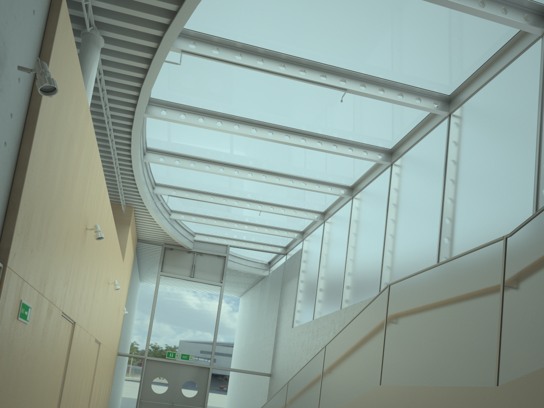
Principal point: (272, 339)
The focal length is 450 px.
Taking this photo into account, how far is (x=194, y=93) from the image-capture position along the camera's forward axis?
7038 mm

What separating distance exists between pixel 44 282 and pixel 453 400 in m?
3.54

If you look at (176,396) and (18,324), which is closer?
(18,324)

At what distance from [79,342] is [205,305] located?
787cm

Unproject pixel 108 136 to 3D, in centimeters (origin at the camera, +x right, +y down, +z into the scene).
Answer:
(-261, -324, 720)

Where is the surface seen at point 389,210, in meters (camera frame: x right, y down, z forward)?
(2.14, -2.34, 8.22)

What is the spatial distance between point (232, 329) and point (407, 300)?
10494mm

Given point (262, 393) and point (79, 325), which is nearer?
point (79, 325)

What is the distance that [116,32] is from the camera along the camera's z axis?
17.0 ft

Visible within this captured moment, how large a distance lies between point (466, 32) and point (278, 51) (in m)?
2.34

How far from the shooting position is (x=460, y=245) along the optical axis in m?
6.04

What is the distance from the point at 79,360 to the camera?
6.63 m

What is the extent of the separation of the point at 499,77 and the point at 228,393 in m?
10.6

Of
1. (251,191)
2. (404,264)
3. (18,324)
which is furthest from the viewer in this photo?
(251,191)

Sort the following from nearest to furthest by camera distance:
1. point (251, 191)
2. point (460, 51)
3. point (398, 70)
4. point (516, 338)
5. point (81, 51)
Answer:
point (516, 338) < point (81, 51) < point (460, 51) < point (398, 70) < point (251, 191)

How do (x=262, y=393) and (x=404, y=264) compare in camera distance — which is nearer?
(x=404, y=264)

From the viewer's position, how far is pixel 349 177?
9.57 meters

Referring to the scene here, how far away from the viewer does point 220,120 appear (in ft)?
25.0

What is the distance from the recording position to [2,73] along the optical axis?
8.69ft

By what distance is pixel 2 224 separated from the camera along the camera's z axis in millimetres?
3023

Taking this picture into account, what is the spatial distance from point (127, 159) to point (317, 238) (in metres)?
5.40

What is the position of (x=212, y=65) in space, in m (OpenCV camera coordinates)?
(-0.83, -3.85, 6.36)

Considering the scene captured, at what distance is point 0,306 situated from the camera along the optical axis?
301 cm
